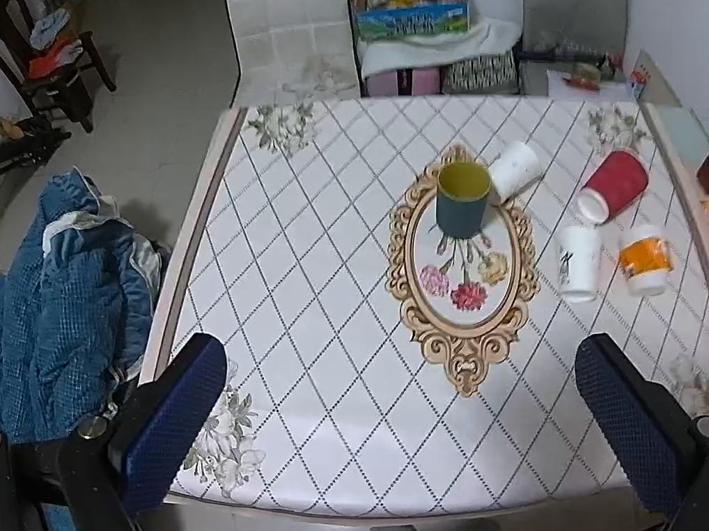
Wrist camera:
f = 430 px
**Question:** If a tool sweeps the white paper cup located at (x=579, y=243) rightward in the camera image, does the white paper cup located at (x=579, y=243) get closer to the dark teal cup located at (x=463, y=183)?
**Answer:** no

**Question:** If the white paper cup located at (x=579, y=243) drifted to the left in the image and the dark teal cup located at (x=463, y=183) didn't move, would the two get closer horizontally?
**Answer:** yes

